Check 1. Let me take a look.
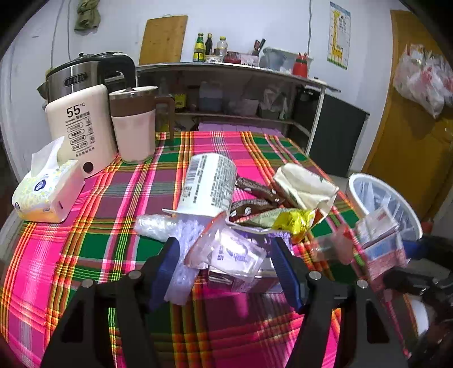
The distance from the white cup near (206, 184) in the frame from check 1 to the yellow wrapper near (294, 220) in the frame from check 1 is 91 mm.
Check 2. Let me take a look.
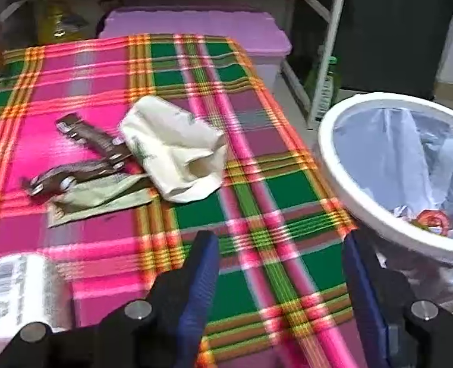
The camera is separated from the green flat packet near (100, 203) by 258 mm.
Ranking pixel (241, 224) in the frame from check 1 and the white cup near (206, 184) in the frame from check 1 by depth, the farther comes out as pixel (241, 224) in the frame from check 1.
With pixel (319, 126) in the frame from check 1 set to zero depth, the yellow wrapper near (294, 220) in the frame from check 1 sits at -983 mm.
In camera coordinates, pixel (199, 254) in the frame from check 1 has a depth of 109 mm.
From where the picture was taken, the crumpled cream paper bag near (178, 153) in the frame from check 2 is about 274 mm away.
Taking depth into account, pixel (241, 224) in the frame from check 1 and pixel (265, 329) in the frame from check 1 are 119 mm apart.
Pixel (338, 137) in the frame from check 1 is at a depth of 1164 mm.
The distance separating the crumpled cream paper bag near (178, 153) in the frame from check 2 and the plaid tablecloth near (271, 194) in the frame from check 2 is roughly 79 mm.
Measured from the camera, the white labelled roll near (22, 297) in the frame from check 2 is 154 mm away.
